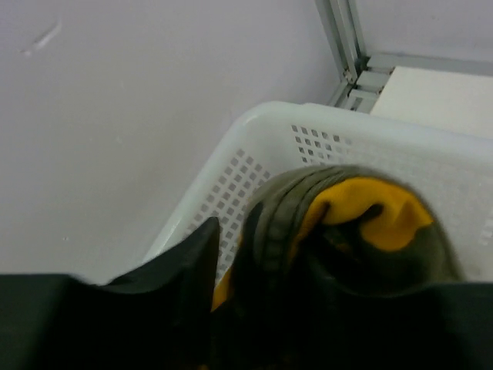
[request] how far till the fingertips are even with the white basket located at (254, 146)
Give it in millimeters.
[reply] 136 millimeters more.
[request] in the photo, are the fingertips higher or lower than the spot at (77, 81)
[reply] The fingertips are lower in the photo.
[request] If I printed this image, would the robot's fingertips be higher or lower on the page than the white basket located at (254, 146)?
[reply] In the image, the robot's fingertips appear lower than the white basket located at (254, 146).
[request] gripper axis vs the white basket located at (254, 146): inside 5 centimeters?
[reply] no
